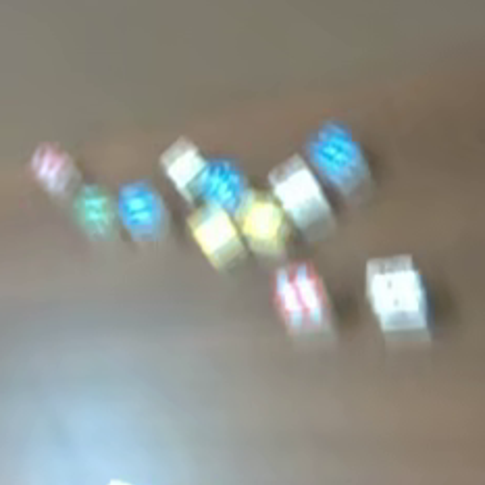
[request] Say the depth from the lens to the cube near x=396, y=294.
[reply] Somewhere near 44.4 cm.
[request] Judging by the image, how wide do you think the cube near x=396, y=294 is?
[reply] About 3.6 cm across.
